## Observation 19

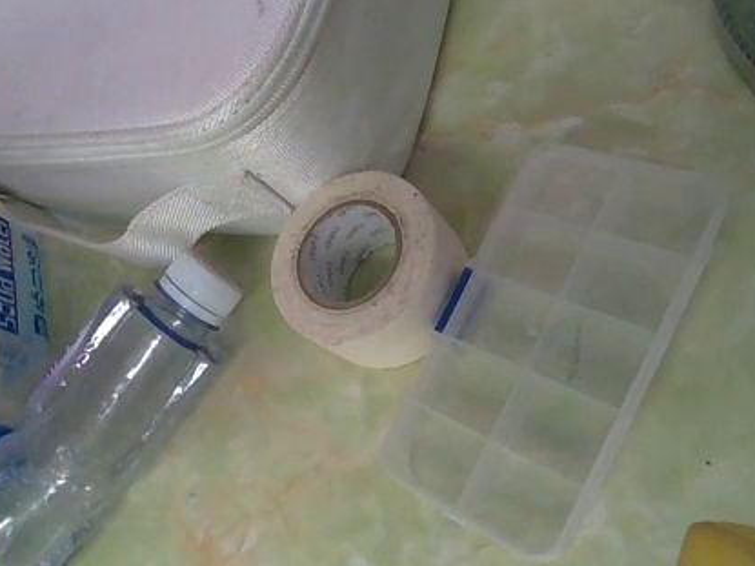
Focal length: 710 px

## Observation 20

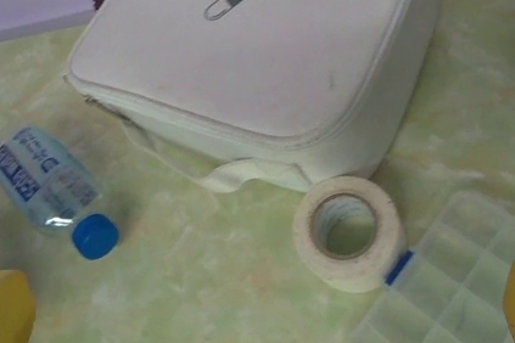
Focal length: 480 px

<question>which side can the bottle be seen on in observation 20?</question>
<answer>Left.</answer>
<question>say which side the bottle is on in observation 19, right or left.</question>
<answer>Left.</answer>
